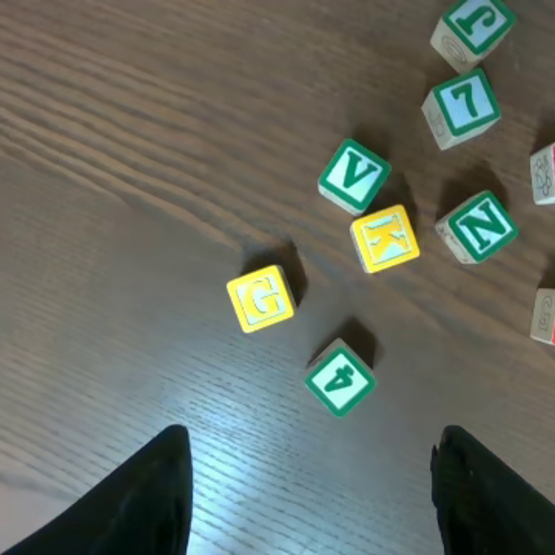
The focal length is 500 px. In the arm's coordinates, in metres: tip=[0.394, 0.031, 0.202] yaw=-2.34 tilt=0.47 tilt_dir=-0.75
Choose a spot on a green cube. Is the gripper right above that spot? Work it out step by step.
Green cube: at (341, 383)
Going straight down, the gripper lands at: (310, 338)
Error right in the image ≈ 0.017 m
Error up in the image ≈ -0.021 m
Image right, in the arm's axes = (cos(yaw), sin(yaw)) = (cos(-2.34), sin(-2.34)) = (-0.696, -0.718)
Image up, in the arm's axes = (-sin(yaw), cos(yaw)) = (0.718, -0.696)
Move = error right * image right + error up * image up = 0.017 * (-0.696, -0.718) + (-0.021) * (0.718, -0.696) = (-0.027, 0.002) m
Goal = tip + move = (0.394, 0.031) + (-0.027, 0.002) = (0.367, 0.033) m
Length of the move = sqrt((-0.027)^2 + 0.002^2) = 0.027 m
Lined up (within 0.02 m)? 0.027 >= 0.02, so no
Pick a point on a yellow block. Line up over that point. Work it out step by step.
Yellow block: at (259, 290)
Going straight down, the gripper lands at: (310, 338)
Error right in the image ≈ -0.027 m
Error up in the image ≈ 0.029 m
Image right, in the arm's axes = (cos(yaw), sin(yaw)) = (cos(-2.34), sin(-2.34)) = (-0.696, -0.718)
Image up, in the arm's axes = (-sin(yaw), cos(yaw)) = (0.718, -0.696)
Move = error right * image right + error up * image up = -0.027 * (-0.696, -0.718) + 0.029 * (0.718, -0.696) = (0.040, -0.001) m
Goal = tip + move = (0.394, 0.031) + (0.040, -0.001) = (0.434, 0.030) m
Length of the move = sqrt(0.040^2 + (-0.001)^2) = 0.040 m
Lined up to begin with (within 0.02 m)? 0.040 >= 0.02, so no
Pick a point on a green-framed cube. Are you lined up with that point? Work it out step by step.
Green-framed cube: at (358, 170)
Going straight down, the gripper lands at: (310, 338)
Error right in the image ≈ 0.026 m
Error up in the image ≈ 0.095 m
Image right, in the arm's axes = (cos(yaw), sin(yaw)) = (cos(-2.34), sin(-2.34)) = (-0.696, -0.718)
Image up, in the arm's axes = (-sin(yaw), cos(yaw)) = (0.718, -0.696)
Move = error right * image right + error up * image up = 0.026 * (-0.696, -0.718) + 0.095 * (0.718, -0.696) = (0.050, -0.085) m
Goal = tip + move = (0.394, 0.031) + (0.050, -0.085) = (0.444, -0.054) m
Length of the move = sqrt(0.050^2 + (-0.085)^2) = 0.099 m
Lined up (within 0.02 m)? 0.099 >= 0.02, so no
